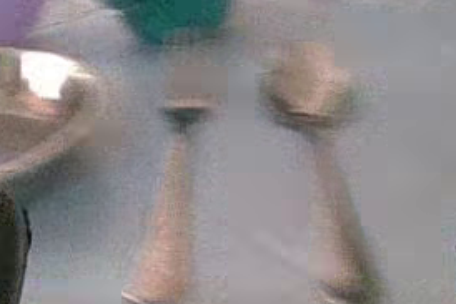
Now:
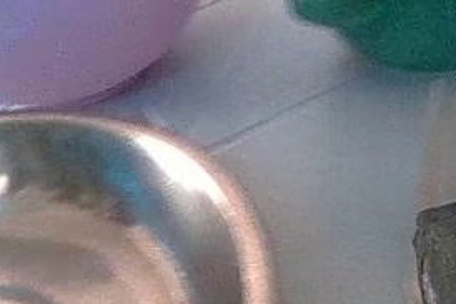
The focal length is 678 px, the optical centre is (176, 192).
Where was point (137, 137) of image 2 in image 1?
[37, 46]
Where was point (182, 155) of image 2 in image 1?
[61, 51]
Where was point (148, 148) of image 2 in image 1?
[43, 50]
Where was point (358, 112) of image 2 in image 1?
[140, 57]
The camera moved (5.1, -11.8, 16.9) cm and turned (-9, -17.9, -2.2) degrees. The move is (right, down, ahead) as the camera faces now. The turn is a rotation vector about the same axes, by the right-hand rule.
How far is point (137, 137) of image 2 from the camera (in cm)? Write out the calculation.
Match in image 1: (37, 46)
Lens distortion: small
Without the rotation = (37, 46) rotated by (9, 17.9, 2.2) degrees = (258, -70)
Disparity in y = -70 - 137 = -207 px
Pixels from centre = -70 - 192 = -262 px
Depth = (focal length * move down - pixels from centre * move ahead) / disparity = (678 * (-11.8) - (-262) * 16.9) / (-207) = (-8000.4 - (-4427.8)) / (-207) = -3572.6 / (-207) = 17.3 cm
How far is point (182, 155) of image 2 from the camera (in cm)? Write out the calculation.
Match in image 1: (61, 51)
Lens distortion: small
Without the rotation = (61, 51) rotated by (9, 17.9, 2.2) degrees = (283, -65)
Disparity in y = -65 - 155 = -220 px
Pixels from centre = -65 - 192 = -257 px
Depth = (focal length * move down - pixels from centre * move ahead) / disparity = (678 * (-11.8) - (-257) * 16.9) / (-220) = (-8000.4 - (-4343.3)) / (-220) = -3657.1 / (-220) = 16.6 cm
